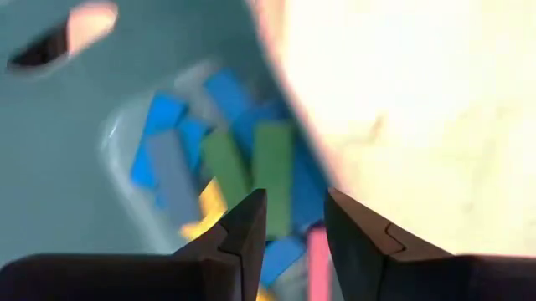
In the unaltered camera image, is the green bar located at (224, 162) to the left or right of the gripper?

Left.

If you convert top-origin pixel y to y-up coordinates using y' = height - y, which has the smaller y', the green bar or the small blue block located at (286, 250)?

The small blue block.

